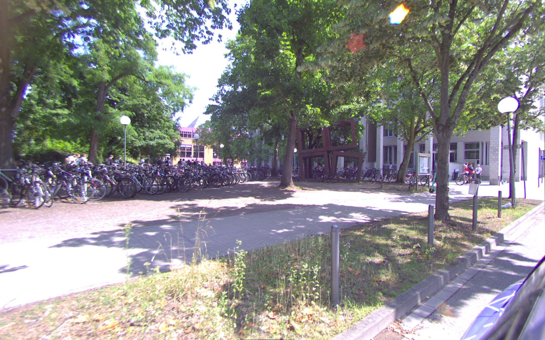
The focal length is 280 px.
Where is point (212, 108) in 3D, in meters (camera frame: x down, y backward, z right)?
(-5.90, -29.48, -5.94)

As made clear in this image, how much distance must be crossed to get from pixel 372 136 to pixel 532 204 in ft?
122

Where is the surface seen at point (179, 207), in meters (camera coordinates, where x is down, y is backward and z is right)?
(1.13, -8.03, -2.55)

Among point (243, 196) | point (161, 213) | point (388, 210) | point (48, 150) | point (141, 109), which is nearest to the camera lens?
point (161, 213)

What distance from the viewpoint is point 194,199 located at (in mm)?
9661

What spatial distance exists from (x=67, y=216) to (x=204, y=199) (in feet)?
13.2

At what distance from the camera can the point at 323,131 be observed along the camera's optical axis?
21566mm

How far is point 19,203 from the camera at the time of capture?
8011mm

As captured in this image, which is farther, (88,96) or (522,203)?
(88,96)

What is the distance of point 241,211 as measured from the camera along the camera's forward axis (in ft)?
26.4

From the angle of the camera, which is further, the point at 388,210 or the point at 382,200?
the point at 382,200

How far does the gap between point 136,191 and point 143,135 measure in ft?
76.1

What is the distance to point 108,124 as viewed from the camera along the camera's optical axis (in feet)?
76.9

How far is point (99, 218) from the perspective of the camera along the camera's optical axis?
6.30 m

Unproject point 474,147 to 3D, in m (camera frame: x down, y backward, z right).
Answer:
(-2.30, -35.31, 25.80)

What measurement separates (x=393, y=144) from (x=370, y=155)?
4.79 meters

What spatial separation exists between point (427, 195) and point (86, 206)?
544 inches

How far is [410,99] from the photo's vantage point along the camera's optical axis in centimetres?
1727

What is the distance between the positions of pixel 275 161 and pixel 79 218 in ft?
83.4

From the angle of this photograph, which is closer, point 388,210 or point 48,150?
point 388,210

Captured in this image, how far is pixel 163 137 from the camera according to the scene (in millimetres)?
36314

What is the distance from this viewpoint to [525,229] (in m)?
7.10

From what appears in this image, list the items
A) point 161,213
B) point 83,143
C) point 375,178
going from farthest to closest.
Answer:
1. point 83,143
2. point 375,178
3. point 161,213
